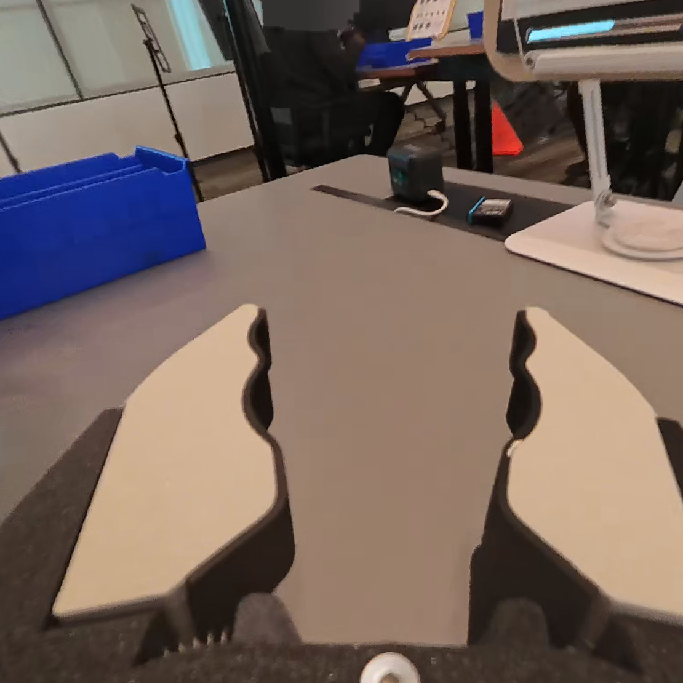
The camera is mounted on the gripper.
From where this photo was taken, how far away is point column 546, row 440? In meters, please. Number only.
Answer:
0.080
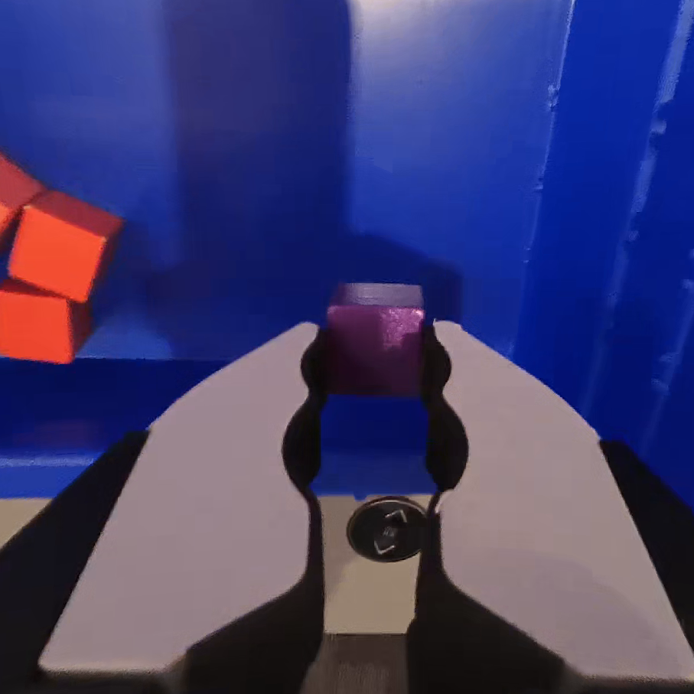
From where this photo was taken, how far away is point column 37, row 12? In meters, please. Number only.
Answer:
0.163
